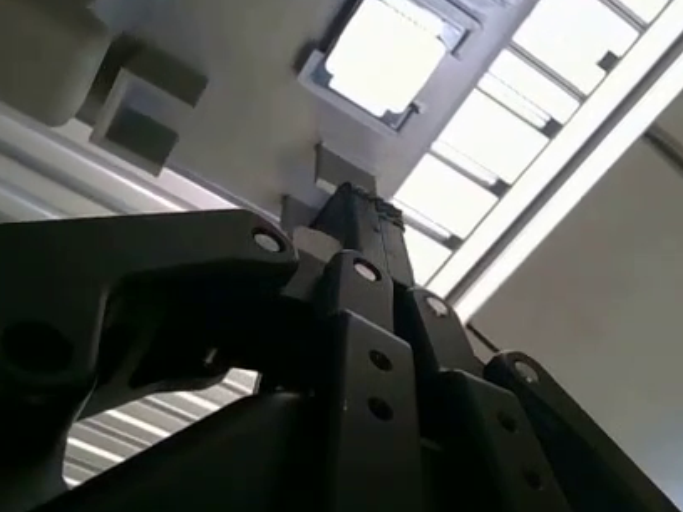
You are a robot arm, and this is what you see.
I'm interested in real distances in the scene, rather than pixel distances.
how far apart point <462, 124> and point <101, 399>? The distance separating point <462, 124> and point <101, 399> is roughly 10.5 inches.
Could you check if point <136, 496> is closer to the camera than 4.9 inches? yes
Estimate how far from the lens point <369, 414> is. Point <369, 414> sits 3.2 inches from the camera.
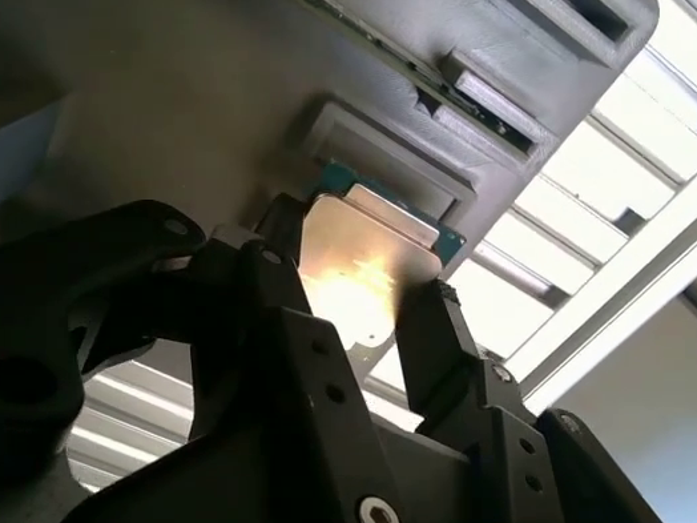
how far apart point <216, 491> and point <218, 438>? The distance separating point <216, 491> and point <218, 438> is roughly 0.4 inches.
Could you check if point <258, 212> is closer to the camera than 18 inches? yes
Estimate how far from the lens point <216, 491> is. Point <216, 491> sits 2.5 inches from the camera.
